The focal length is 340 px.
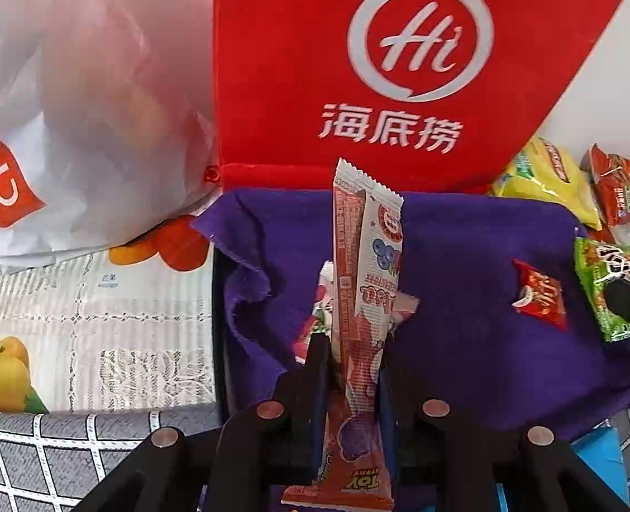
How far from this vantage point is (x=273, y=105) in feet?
0.619

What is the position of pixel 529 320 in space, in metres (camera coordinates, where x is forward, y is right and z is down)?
(0.239, 0.175, 0.054)

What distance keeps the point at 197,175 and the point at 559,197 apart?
0.349 m

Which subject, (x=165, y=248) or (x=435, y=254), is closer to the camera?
(x=165, y=248)

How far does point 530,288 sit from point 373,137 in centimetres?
16.7

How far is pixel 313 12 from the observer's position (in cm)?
14.0

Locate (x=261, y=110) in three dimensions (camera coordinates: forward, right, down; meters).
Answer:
(0.191, -0.033, -0.086)

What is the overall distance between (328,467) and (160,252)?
20.0cm

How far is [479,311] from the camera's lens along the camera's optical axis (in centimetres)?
24.0

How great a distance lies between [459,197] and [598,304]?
14.8cm

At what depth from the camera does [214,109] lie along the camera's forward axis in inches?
7.30

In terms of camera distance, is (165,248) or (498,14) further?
(165,248)

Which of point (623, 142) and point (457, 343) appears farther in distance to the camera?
point (623, 142)

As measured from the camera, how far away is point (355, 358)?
9.5 cm

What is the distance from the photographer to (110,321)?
201 mm

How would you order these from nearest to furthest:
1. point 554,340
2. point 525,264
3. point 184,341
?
point 184,341 → point 554,340 → point 525,264

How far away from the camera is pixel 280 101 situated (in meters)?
0.187

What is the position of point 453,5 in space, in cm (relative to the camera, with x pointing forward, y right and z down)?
(13.4, 6.8, -13.2)

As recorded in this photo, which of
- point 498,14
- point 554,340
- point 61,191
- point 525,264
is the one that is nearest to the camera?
point 498,14

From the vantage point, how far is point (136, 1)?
7.53 inches

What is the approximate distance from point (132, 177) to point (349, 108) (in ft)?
0.466

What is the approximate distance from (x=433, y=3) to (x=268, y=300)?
201 mm

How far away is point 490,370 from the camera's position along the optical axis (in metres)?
0.213
